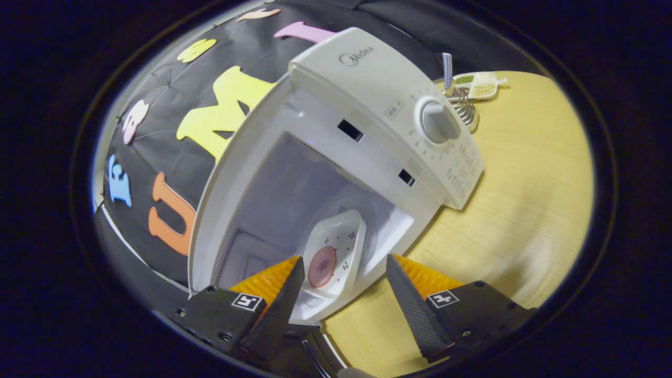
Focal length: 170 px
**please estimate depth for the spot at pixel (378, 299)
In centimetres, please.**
18.5 centimetres

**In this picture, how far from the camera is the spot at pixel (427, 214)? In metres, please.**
0.190 metres

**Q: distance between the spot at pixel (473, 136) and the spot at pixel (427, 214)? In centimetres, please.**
18.5 centimetres

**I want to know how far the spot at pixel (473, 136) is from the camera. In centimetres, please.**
20.2 centimetres

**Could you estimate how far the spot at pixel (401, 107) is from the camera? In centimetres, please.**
10.0 centimetres

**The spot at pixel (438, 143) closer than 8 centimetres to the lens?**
Nope

